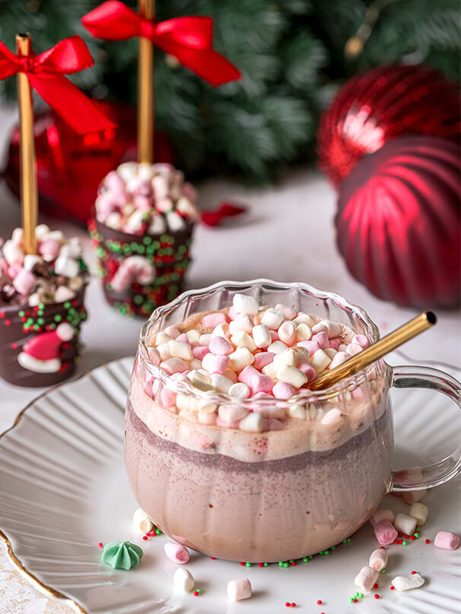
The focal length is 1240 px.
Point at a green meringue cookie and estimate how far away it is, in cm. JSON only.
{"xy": [122, 555], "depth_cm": 45.7}
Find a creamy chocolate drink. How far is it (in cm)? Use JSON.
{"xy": [255, 432], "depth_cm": 43.2}
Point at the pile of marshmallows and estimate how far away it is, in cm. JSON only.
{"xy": [250, 364], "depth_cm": 46.1}
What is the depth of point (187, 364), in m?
0.463
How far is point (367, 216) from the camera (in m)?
0.660
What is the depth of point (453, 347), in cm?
65.0
